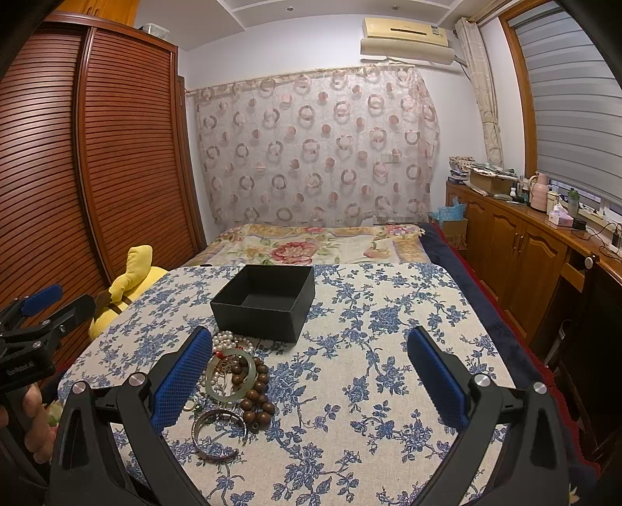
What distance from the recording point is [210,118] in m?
1.91

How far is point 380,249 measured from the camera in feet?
4.09

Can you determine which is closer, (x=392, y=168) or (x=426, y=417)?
(x=426, y=417)

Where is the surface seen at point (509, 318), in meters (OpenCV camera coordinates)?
(1.259, 0.351, 1.083)

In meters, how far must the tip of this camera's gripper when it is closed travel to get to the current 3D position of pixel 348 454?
0.15

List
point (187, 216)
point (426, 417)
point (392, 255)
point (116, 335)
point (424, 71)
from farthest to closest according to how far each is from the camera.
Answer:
point (424, 71) → point (187, 216) → point (392, 255) → point (116, 335) → point (426, 417)

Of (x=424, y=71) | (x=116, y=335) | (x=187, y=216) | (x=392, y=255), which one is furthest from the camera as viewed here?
(x=424, y=71)

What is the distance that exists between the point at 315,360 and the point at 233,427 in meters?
0.14

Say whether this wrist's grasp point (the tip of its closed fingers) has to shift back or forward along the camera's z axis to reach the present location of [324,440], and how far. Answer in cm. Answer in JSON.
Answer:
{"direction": "forward", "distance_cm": 5.8}

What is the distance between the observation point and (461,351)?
0.26 meters

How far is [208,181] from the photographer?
7.234ft

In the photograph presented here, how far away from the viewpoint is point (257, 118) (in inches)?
74.99

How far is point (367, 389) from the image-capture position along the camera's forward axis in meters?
0.24

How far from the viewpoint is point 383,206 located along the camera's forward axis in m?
2.15

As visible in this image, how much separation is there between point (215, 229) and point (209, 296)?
2187 mm

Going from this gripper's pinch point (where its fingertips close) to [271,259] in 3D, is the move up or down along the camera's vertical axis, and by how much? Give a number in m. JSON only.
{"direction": "up", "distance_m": 0.052}

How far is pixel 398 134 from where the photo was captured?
1831 millimetres

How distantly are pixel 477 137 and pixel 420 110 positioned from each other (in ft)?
2.16

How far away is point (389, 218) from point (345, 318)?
2.03 metres

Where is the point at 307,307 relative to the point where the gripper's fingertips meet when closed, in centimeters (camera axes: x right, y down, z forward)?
(-0.5, 3.3, 24.2)

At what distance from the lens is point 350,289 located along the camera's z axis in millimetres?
437

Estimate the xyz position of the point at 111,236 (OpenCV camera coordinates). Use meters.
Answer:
(-0.837, -0.110, 0.752)

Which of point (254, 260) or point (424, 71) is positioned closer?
point (254, 260)

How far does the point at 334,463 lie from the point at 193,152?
2552mm

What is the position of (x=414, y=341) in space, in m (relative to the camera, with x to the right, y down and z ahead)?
(0.048, 0.036, 0.098)

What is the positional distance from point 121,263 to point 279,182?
5.393 feet
